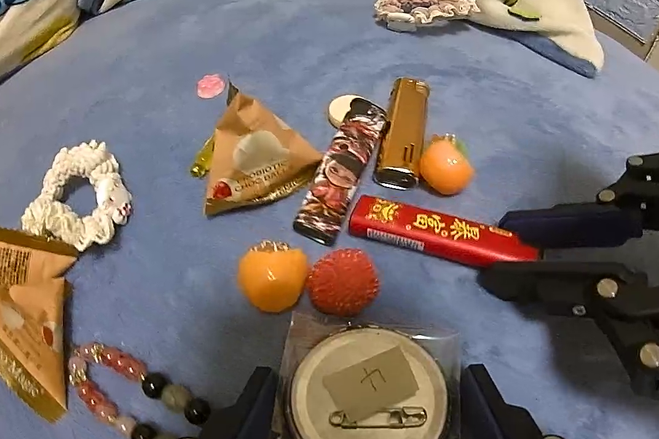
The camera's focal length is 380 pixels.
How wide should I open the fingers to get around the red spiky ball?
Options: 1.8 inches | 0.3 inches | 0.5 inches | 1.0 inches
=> 1.0 inches
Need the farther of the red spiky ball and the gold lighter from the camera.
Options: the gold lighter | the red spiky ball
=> the gold lighter
